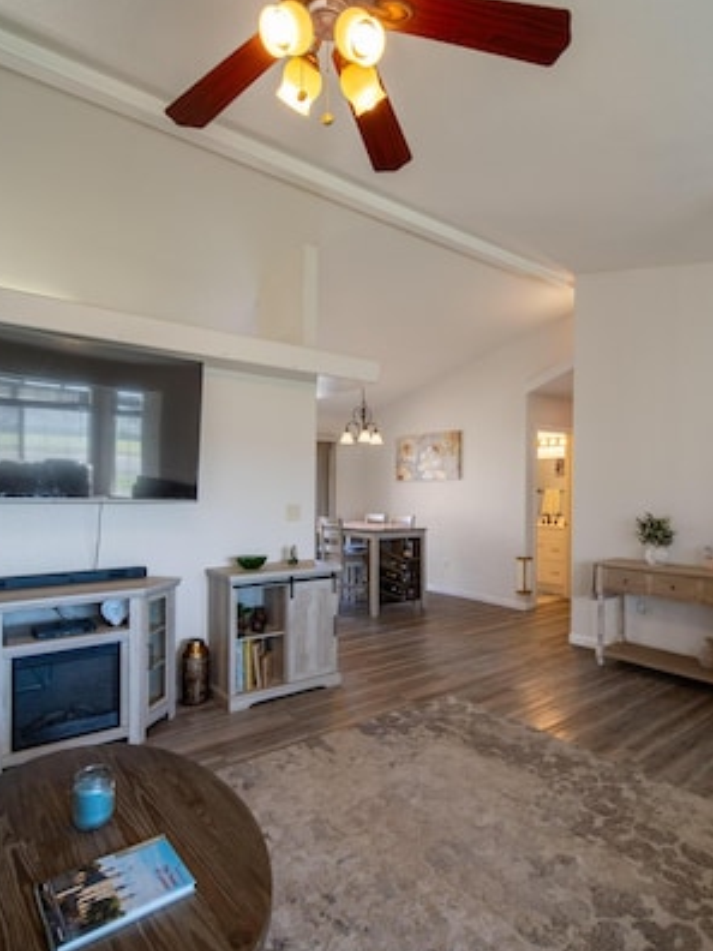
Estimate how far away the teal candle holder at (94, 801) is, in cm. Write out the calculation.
Opposite edges: (94, 763), (93, 830)
Physical size ~ 17.5 cm
Apparent size = sqrt((94 - 93)**2 + (830 - 763)**2) = 67 px
Focal length ~ 550 px
Depth = focal length * physical size / apparent size = 550 * 17.5 / 67 = 143.7 cm
